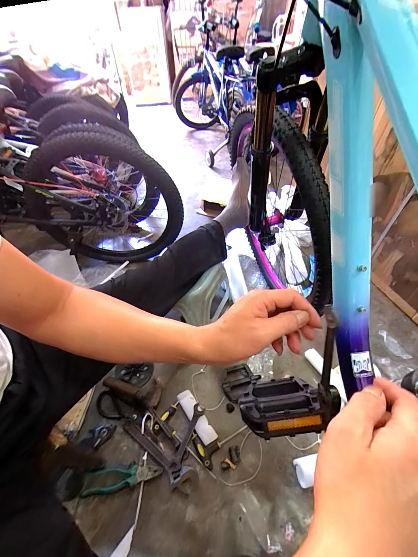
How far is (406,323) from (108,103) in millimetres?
1938

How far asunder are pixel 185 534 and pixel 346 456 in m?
0.606

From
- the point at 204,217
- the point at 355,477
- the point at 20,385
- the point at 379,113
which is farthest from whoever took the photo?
the point at 204,217

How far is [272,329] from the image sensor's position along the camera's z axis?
278 millimetres

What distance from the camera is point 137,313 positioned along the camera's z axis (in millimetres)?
351

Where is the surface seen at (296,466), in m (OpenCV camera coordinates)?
(0.216, 0.467, 0.624)

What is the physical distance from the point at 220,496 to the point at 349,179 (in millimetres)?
724

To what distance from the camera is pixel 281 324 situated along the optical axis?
0.285m

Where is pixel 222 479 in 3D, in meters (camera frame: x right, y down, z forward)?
(0.033, 0.499, 0.626)

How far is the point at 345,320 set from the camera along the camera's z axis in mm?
386

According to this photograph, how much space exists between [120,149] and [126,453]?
33.89 inches

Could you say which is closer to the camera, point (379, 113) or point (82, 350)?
point (82, 350)

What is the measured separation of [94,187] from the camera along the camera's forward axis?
3.075 feet

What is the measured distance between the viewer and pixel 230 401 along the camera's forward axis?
73.7 cm

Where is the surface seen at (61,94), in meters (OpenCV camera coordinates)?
(-0.749, -0.934, 1.278)

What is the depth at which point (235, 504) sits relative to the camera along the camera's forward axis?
59.1 centimetres

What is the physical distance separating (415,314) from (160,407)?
3.039 ft

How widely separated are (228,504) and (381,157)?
1.125m

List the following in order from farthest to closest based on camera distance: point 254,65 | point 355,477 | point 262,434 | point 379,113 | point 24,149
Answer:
point 254,65
point 24,149
point 379,113
point 262,434
point 355,477

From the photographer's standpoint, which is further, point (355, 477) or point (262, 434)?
point (262, 434)

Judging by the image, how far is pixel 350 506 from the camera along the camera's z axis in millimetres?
155

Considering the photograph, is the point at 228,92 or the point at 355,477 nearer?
the point at 355,477

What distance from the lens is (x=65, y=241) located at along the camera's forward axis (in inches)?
40.12
